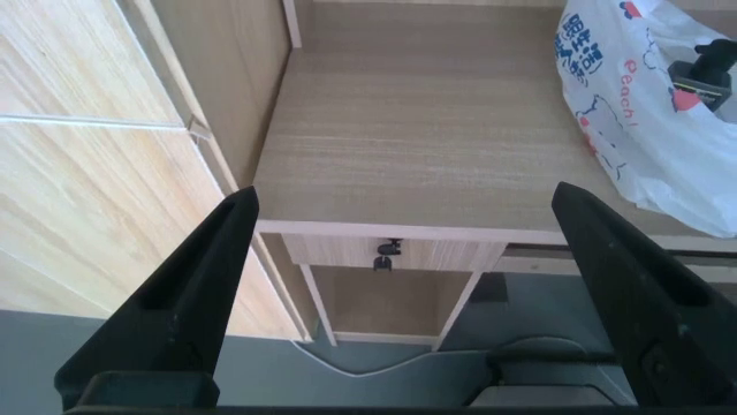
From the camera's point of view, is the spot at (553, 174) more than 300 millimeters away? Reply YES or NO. YES
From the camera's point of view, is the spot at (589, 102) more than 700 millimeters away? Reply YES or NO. NO
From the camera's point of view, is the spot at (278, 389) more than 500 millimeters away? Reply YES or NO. YES
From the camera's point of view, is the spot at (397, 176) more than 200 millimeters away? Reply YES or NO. YES
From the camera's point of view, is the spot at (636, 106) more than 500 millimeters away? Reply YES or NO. NO
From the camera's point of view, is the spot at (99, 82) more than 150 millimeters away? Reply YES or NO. YES
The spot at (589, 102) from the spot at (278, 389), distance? 891 millimeters
